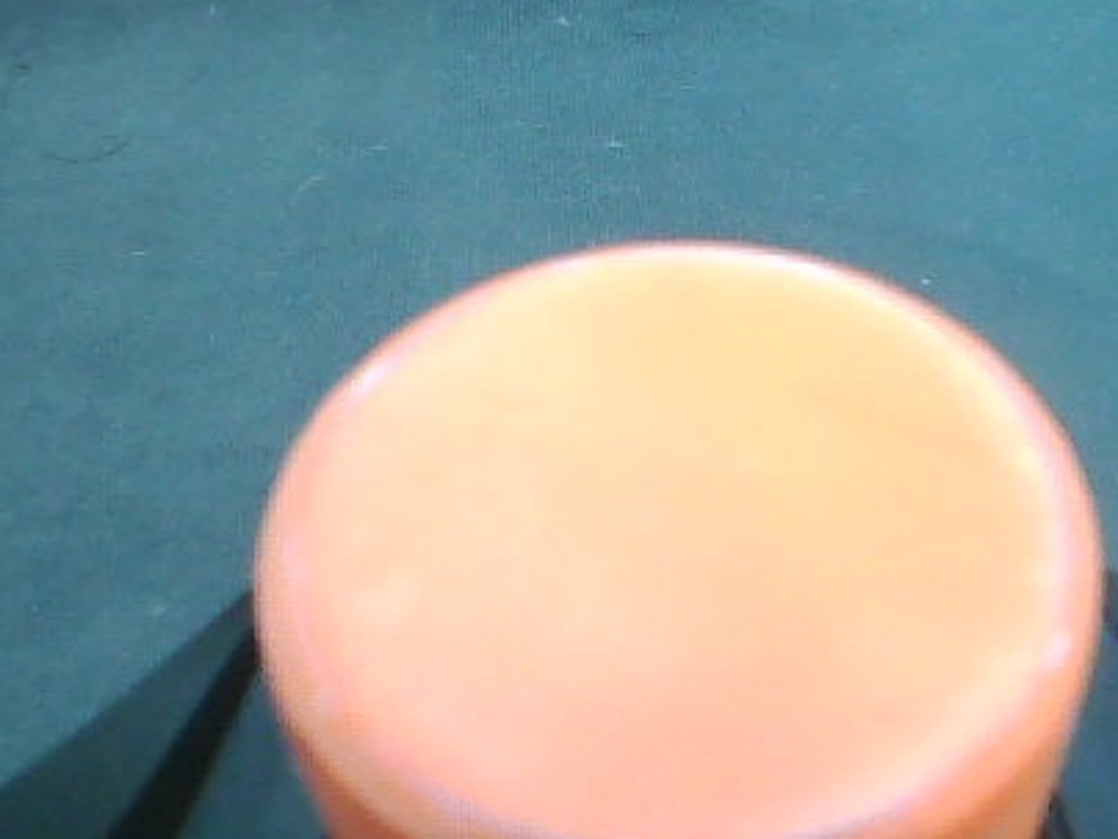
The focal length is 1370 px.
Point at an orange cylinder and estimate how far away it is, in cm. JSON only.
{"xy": [682, 577], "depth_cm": 8.0}
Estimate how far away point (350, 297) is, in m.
0.591
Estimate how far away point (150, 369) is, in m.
0.562
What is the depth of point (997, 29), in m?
0.737
